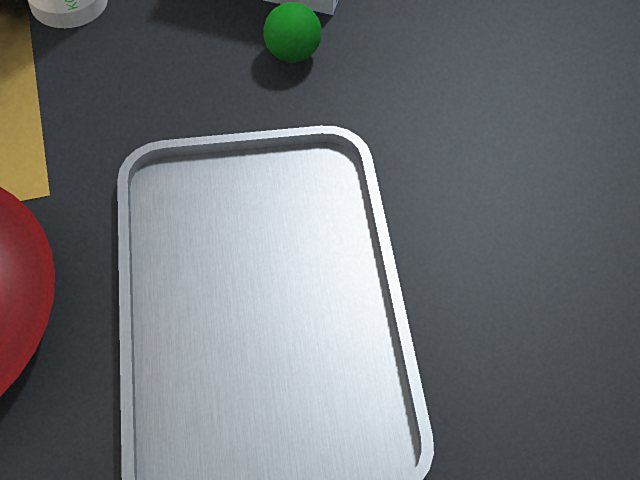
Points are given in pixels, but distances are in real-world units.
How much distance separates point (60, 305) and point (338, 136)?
21.4cm

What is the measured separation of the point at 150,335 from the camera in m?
0.489

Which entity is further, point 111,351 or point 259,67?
point 259,67

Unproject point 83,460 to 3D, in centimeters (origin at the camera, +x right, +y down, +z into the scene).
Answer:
(-13.1, 12.2, 45.1)

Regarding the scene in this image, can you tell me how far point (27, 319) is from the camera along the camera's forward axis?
1.570ft

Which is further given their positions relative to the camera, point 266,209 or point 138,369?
point 266,209

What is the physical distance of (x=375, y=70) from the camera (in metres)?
0.611

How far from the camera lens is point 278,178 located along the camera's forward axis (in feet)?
1.812

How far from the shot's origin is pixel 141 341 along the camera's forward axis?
1.596 feet

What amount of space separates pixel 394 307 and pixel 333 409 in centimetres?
7.2

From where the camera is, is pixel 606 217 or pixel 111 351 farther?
pixel 606 217

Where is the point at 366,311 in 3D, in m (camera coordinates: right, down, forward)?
(0.029, 0.044, 0.501)

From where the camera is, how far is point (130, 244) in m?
0.517

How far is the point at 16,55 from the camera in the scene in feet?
1.995

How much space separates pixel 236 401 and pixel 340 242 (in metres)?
0.124

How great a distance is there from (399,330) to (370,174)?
4.53 inches

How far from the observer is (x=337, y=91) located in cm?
59.9
